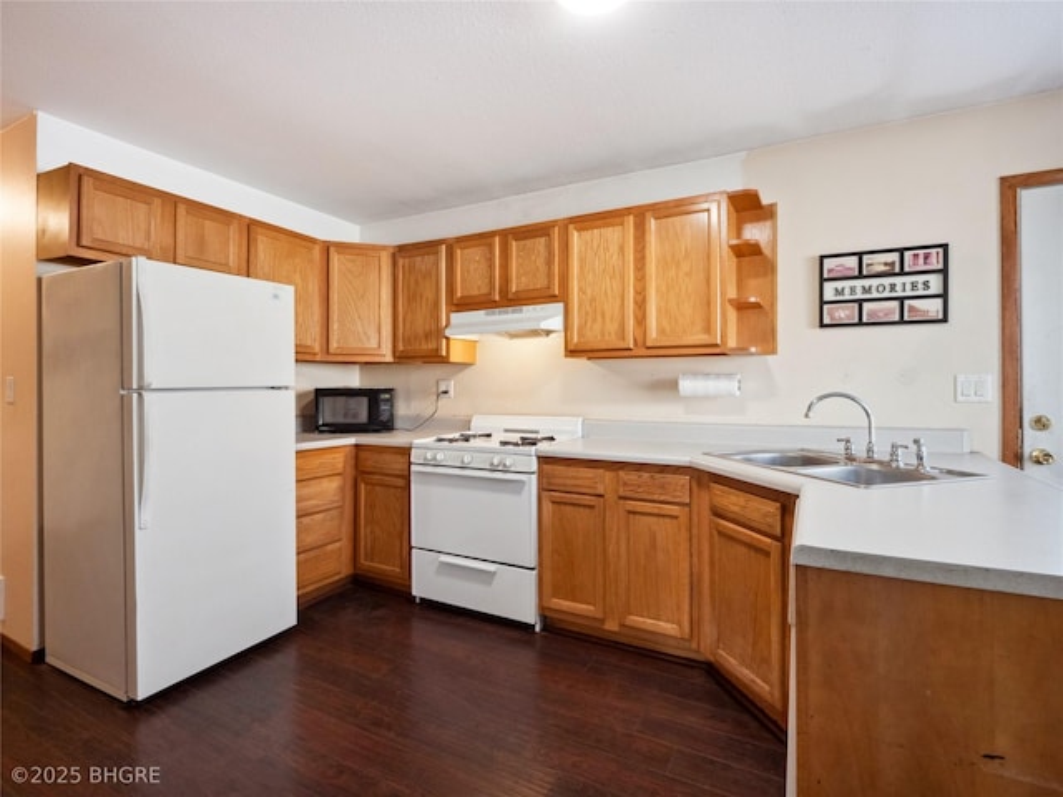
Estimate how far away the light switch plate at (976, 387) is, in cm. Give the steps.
Endpoints: (954, 388), (993, 388)
Actual size ≈ 16.5 cm
Size in pixels = 993 − 954 = 39 px
Focal length ≈ 520 px
Distance from the camera = focal length × actual size ÷ size in pixels = 520 × 16.5 ÷ 39 = 220.0 cm
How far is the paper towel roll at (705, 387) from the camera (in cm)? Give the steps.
Endpoints: (677, 385), (741, 385)
Actual size ≈ 32.6 cm
Size in pixels = 741 − 677 = 64 px
Distance from the camera = focal length × actual size ÷ size in pixels = 520 × 32.6 ÷ 64 = 264.9 cm
